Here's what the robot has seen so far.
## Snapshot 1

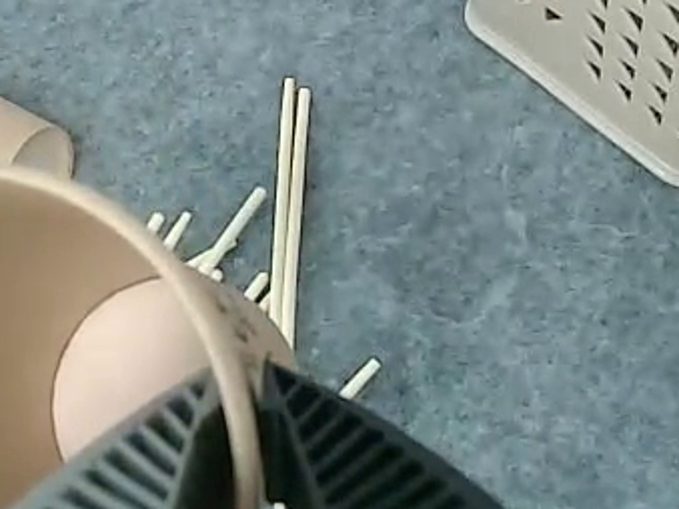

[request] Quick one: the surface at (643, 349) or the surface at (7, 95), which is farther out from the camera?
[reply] surface at (7, 95)
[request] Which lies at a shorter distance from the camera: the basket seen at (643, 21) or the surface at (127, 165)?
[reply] basket seen at (643, 21)
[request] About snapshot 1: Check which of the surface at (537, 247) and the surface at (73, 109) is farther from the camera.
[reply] surface at (73, 109)
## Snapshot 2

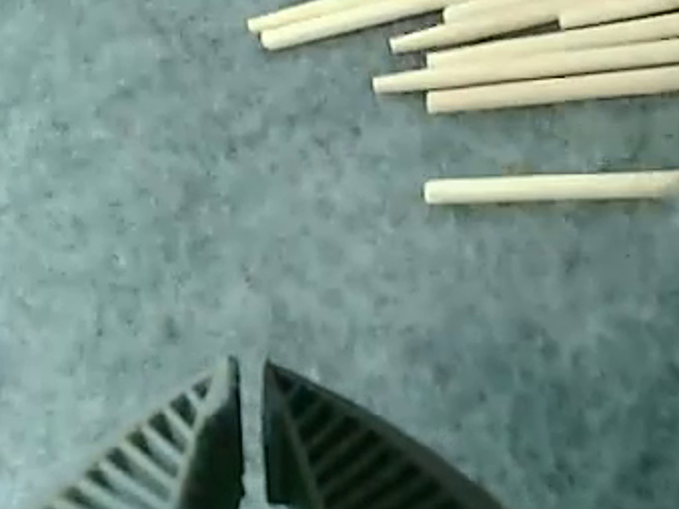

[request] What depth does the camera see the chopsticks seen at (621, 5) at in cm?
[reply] 20.6
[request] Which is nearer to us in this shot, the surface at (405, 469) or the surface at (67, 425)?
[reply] surface at (405, 469)
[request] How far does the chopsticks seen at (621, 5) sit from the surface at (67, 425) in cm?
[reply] 15.7
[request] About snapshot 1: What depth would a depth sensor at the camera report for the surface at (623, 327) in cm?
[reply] 35.6
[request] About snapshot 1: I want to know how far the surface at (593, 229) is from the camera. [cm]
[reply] 37.4
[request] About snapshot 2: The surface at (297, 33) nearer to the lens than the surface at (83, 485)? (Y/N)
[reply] N
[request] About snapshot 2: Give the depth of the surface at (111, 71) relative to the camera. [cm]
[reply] 24.3
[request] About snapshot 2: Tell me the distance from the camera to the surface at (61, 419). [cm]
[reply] 20.2
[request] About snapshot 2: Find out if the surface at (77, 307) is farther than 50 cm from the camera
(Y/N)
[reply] N
